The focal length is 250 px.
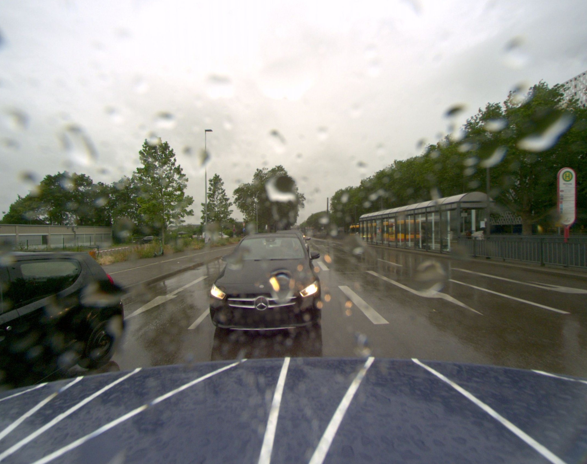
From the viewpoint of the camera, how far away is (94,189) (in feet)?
184

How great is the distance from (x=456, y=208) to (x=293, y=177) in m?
52.5

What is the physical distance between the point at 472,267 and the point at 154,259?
53.1 feet

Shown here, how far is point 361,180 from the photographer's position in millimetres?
68507

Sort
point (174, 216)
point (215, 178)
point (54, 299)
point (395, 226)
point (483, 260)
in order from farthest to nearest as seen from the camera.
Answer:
1. point (215, 178)
2. point (395, 226)
3. point (174, 216)
4. point (483, 260)
5. point (54, 299)

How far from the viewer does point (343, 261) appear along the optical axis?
1314cm

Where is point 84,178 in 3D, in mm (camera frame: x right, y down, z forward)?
(-48387, -12289, 56329)

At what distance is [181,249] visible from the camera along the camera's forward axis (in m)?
19.6

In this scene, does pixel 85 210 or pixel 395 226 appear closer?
pixel 395 226

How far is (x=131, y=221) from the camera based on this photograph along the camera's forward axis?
5165 centimetres

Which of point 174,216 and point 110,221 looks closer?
point 174,216

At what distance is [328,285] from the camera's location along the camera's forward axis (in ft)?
25.0

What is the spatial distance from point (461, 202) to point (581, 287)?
21.1ft

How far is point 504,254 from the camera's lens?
9.71 meters

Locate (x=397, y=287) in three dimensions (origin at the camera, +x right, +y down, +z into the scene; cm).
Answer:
(290, 156, 704)

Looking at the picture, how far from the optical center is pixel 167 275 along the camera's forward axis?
9.66 m

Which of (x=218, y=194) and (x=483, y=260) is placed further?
(x=218, y=194)

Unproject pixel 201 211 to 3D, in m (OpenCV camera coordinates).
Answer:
(-11.21, -2.54, 30.05)

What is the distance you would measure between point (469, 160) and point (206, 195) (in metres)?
34.2

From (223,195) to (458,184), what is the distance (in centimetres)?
3911

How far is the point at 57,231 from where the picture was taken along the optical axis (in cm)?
4136

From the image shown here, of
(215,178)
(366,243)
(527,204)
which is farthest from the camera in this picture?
(527,204)

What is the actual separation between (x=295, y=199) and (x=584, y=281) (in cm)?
5891
